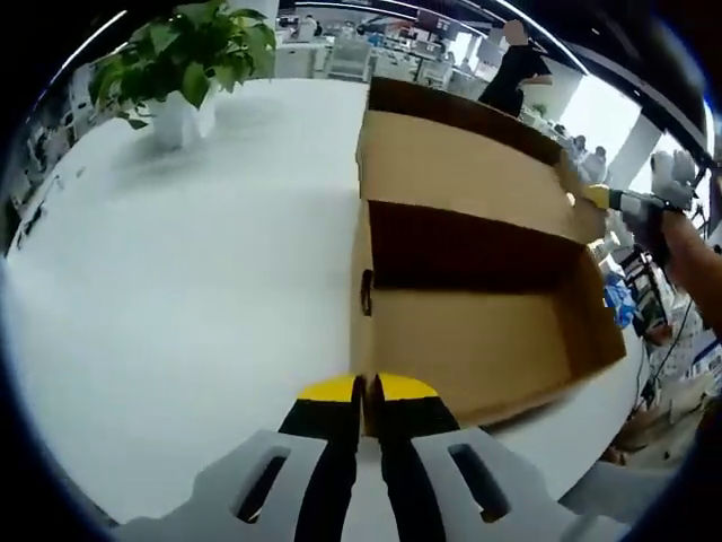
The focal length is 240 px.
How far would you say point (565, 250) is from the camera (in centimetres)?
19.8

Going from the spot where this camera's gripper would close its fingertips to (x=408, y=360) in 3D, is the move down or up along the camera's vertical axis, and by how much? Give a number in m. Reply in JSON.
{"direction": "down", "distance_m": 0.024}

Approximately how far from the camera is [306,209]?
27.6 centimetres

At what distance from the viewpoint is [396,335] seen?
190mm

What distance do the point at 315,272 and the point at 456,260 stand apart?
0.135 metres

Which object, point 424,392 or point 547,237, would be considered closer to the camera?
point 424,392

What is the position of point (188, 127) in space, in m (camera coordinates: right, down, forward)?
(-0.336, -0.262, 0.285)

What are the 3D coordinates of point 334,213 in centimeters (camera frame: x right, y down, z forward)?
(-4.3, -6.6, 28.1)

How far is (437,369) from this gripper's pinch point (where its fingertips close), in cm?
8.6

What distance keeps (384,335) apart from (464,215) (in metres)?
0.114

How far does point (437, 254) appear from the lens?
7.95 inches

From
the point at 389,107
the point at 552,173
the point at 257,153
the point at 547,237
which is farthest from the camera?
the point at 257,153

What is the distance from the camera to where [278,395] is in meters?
0.161

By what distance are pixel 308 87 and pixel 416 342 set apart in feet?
2.625

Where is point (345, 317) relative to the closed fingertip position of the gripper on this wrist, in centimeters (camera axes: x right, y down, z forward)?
(-1.9, -0.6, 8.8)

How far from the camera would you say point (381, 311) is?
19.8 cm

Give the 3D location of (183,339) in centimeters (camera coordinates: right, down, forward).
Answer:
(-17.1, 6.5, 16.1)

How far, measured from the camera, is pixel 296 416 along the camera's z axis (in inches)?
2.80

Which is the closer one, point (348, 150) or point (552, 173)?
point (552, 173)

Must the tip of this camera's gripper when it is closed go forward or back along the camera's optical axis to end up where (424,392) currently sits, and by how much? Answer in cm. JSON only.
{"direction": "back", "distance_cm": 3.8}

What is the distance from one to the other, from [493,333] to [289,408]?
0.639 feet

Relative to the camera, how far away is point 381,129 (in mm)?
201

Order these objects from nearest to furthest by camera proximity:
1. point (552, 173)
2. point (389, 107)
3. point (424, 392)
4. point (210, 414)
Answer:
1. point (424, 392)
2. point (210, 414)
3. point (389, 107)
4. point (552, 173)

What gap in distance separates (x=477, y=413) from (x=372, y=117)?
294mm

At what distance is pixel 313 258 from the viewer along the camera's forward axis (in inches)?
9.46

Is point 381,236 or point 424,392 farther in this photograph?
point 381,236

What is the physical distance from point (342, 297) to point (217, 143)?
381 millimetres
